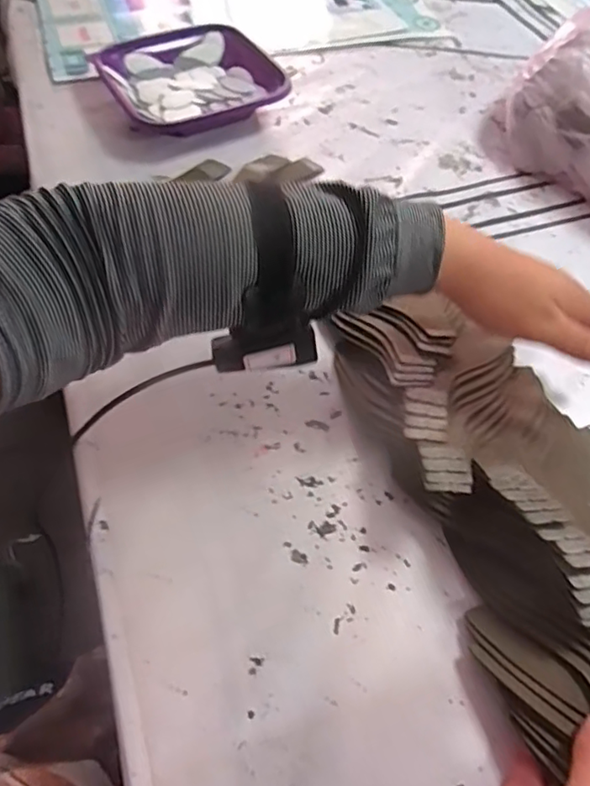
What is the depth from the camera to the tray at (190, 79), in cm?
65.9
